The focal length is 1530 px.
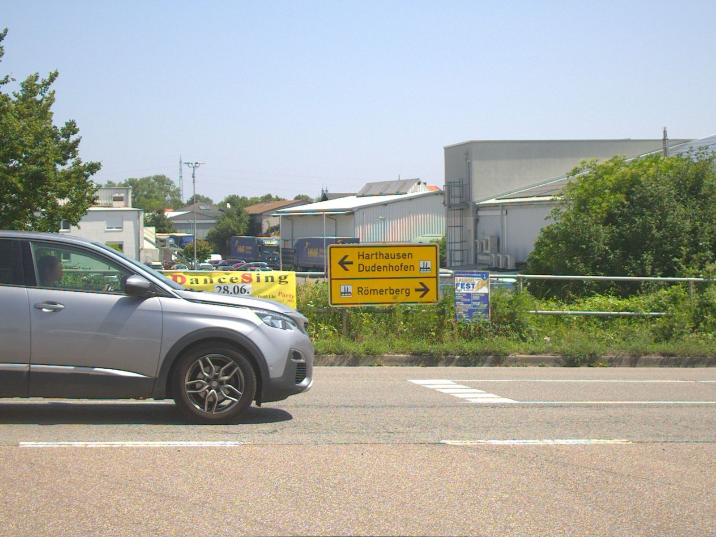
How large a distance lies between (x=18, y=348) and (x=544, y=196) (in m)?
57.2

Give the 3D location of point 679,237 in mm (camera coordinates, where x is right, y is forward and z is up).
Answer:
(7899, 37635, 750)

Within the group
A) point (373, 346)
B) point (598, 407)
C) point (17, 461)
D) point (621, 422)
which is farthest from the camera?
point (373, 346)

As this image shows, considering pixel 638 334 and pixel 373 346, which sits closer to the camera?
pixel 373 346

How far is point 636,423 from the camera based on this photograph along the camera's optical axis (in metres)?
13.7

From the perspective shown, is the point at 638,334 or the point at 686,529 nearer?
the point at 686,529

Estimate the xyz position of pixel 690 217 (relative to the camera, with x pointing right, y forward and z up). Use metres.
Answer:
(7.91, 36.53, 1.20)

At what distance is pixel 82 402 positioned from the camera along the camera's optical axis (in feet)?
41.5

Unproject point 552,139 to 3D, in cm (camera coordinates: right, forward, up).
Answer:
(991, 7795, 650)

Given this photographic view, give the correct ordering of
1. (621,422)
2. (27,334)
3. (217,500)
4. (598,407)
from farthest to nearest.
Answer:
(598,407), (621,422), (27,334), (217,500)

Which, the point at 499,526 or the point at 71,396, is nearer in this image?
the point at 499,526

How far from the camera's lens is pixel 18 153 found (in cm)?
2765

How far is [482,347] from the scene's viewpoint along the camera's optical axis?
879 inches

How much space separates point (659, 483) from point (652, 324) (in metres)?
16.3

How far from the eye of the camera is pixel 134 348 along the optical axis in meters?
12.7

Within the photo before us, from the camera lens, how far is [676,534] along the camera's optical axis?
26.8 ft

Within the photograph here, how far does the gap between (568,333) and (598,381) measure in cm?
660

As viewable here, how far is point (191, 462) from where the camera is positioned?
34.8 ft

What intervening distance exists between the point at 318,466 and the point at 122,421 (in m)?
2.80

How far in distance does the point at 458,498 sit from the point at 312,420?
4.23 metres

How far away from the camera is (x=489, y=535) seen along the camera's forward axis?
800cm

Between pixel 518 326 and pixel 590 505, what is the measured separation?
44.5ft

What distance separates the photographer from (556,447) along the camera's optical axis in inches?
465
